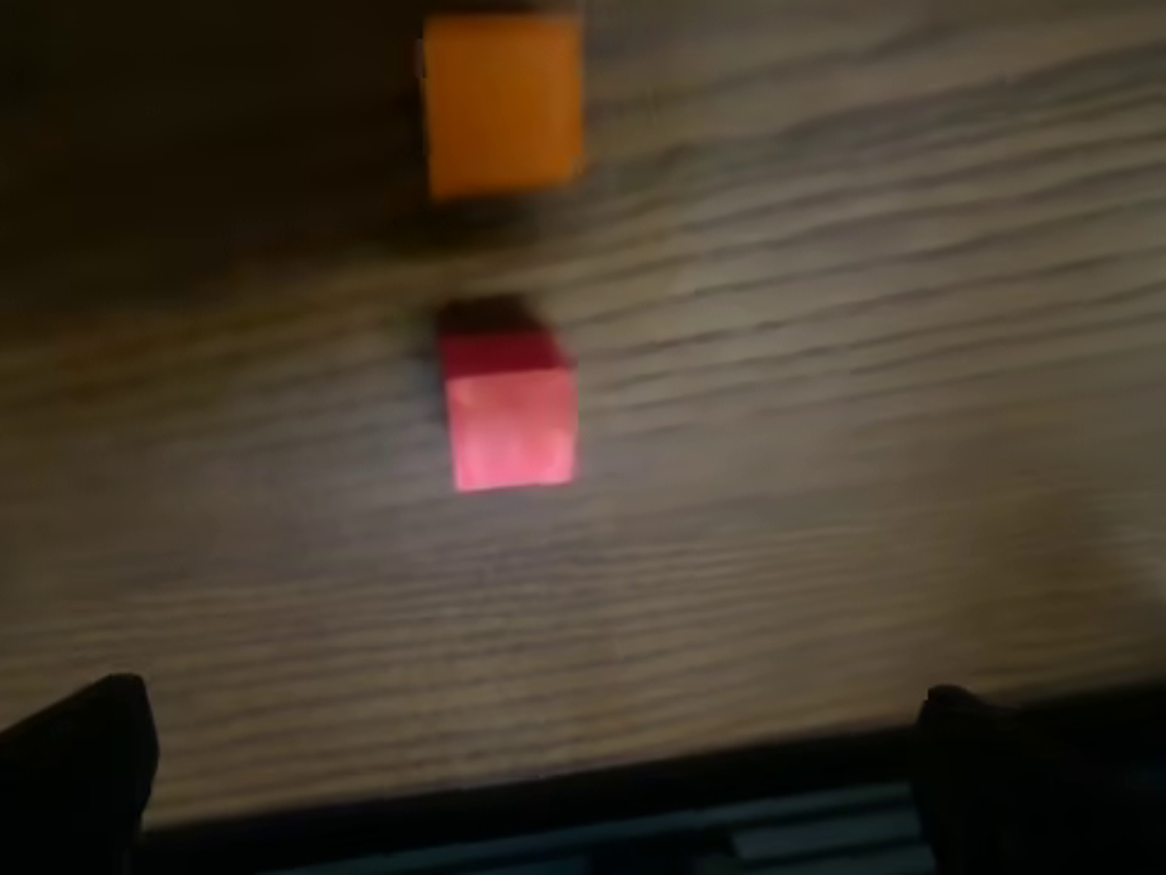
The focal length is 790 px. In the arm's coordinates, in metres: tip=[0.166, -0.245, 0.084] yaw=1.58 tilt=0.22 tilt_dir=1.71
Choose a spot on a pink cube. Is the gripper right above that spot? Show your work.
Pink cube: pixel (508, 419)
Spot straight below the gripper: (470, 476)
Error right in the image ≈ 0.008 m
Error up in the image ≈ 0.011 m
Image right, in the arm's axes = (cos(yaw), sin(yaw)) = (cos(1.58), sin(1.58)) = (-0.009, 1.000)
Image up, in the arm's axes = (-sin(yaw), cos(yaw)) = (-1.000, -0.009)
Move = error right × image right + error up × image up = 0.008 × (-0.009, 1.000) + 0.011 × (-1.000, -0.009) = (-0.011, 0.008) m
New position = tip + move = (0.166, -0.245) + (-0.011, 0.008) = (0.155, -0.237) m
Length of the move = √((-0.011)² + 0.008²) = 0.014 m
Lined up (within 0.02 m)? 0.014 < 0.02, so yes
